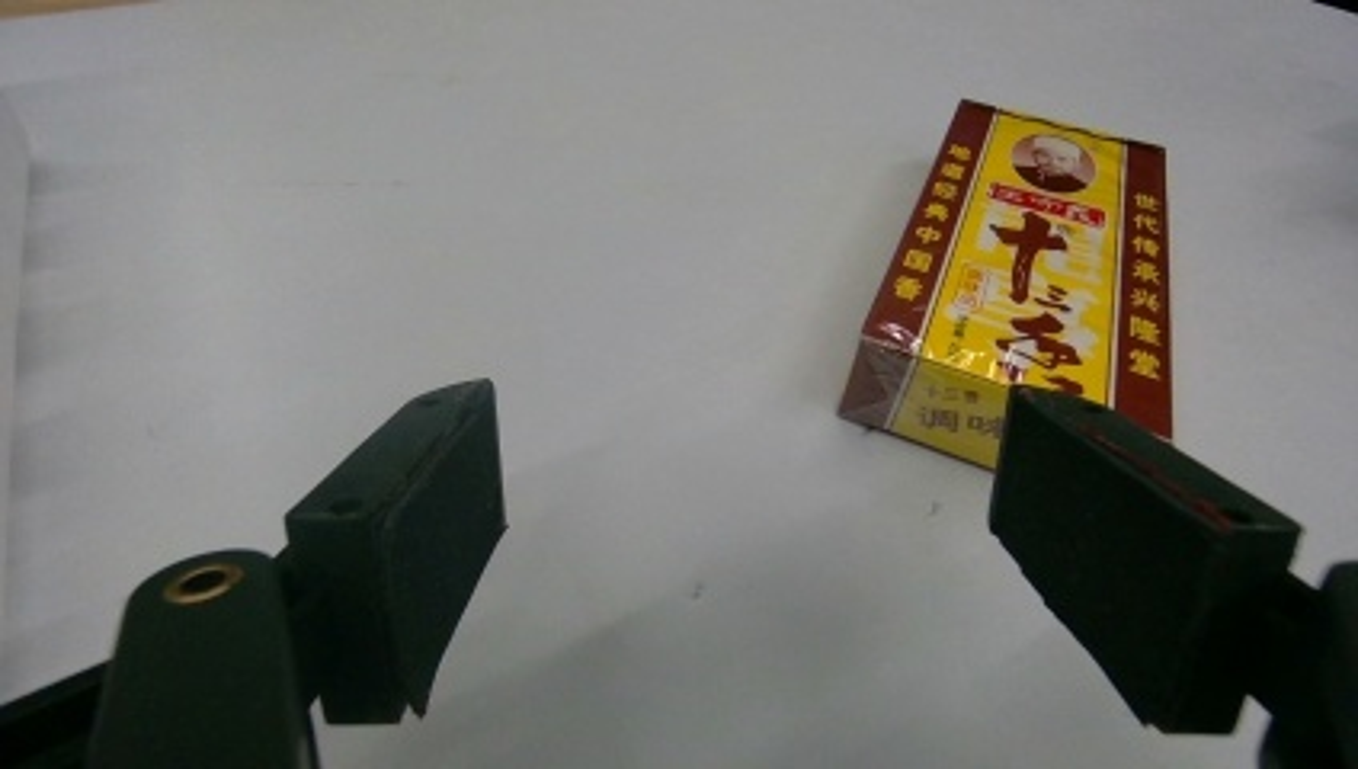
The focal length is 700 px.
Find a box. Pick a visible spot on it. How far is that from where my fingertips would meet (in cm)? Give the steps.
Where the fingertips would meet: pixel (738, 431), depth ≈ 11.4 cm
Box: pixel (1026, 286), depth ≈ 14.9 cm
Forward = object depth - fingertip depth = 14.9 - 11.4 = 3.5 cm
Right of the fingertips ≈ 6.5 cm
Down from the fingertips ≈ -2.9 cm
Total distance = sqrt(forward^2 + right^2 + down^2) = sqrt(3.5^2 + 6.5^2 + (-2.9)^2) = 7.9 cm
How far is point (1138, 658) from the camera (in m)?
0.071
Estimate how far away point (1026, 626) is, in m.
0.123
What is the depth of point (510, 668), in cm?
11.4
